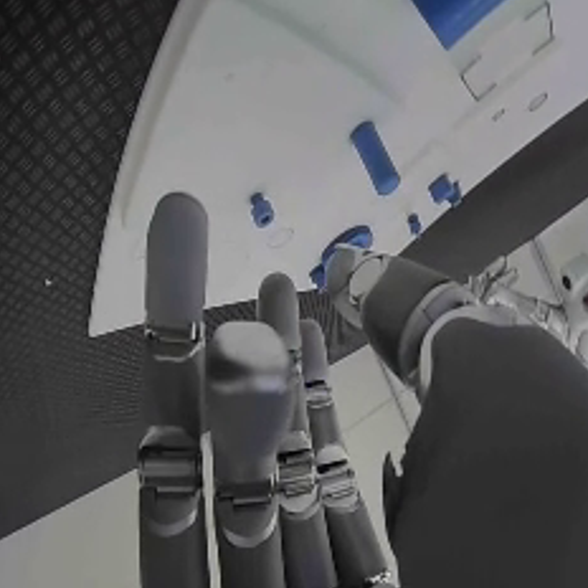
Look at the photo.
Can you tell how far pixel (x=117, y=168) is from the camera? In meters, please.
I'd say 0.180 meters.
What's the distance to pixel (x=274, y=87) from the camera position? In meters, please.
Its depth is about 0.165 meters.
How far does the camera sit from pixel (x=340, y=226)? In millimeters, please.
Roughly 342 millimeters from the viewpoint.
